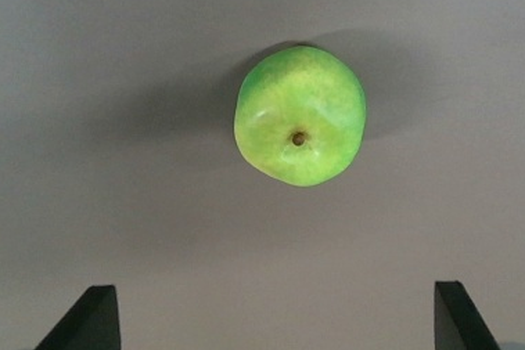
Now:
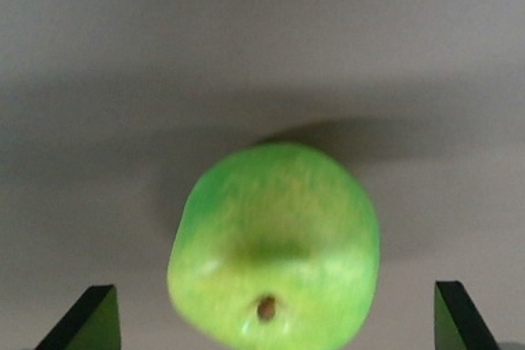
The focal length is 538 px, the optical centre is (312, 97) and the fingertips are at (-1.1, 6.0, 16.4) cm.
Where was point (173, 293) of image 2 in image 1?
[238, 135]
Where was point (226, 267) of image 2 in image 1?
[271, 112]
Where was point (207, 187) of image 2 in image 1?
[252, 74]
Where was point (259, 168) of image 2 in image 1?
[283, 57]
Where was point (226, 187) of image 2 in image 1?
[264, 69]
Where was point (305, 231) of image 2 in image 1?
[317, 87]
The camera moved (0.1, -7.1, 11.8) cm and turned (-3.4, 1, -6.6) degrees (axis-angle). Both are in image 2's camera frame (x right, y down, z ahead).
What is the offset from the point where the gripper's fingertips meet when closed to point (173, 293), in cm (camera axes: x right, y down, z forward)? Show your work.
Match in image 1: (238, 135)
Lens distortion: small
With the camera's turn undone = (238, 135) rotated by (3.4, -1, 6.6) degrees = (227, 94)
Parallax in y = 94 - 293 = -199 px
Pixels from centre = 94 - 97 = -3 px
Depth = (focal length · move down - pixels from centre · move ahead) / parallax = (538 · (-7.1) - (-3) · 11.8) / (-199) = (-3819.8 - (-35.4)) / (-199) = -3784.4 / (-199) = 19.0 cm
Right of the camera = (x - centre x) · depth / focal length = (173 - 312) · 19.0 / 538 = -4.9 cm
Down from the camera = (y - centre y) · depth / focal length = (293 - 97) · 19.0 / 538 = 6.9 cm
From the fingertips = (right, down, depth) - fingertips = (-4.9, 6.9, 19.0) - (-1.1, 6.0, 16.4) = (-3.8, 0.9, 2.6) cm
Between the fingers? no
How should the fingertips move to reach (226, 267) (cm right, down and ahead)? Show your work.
Match in image 1: (271, 112)
Lens distortion: small
With the camera's turn undone = (271, 112) rotated by (3.4, -1, 6.6) degrees = (262, 75)
Parallax in y = 75 - 267 = -192 px
Pixels from centre = 75 - 97 = -22 px
Depth = (focal length · move down - pixels from centre · move ahead) / parallax = (538 · (-7.1) - (-22) · 11.8) / (-192) = (-3819.8 - (-259.6)) / (-192) = -3560.2 / (-192) = 18.5 cm
Right of the camera = (x - centre x) · depth / focal length = (226 - 312) · 18.5 / 538 = -3.0 cm
Down from the camera = (y - centre y) · depth / focal length = (267 - 97) · 18.5 / 538 = 5.8 cm
From the fingertips = (right, down, depth) - fingertips = (-3.0, 5.8, 18.5) - (-1.1, 6.0, 16.4) = (-1.9, -0.2, 2.1) cm
Between the fingers? no
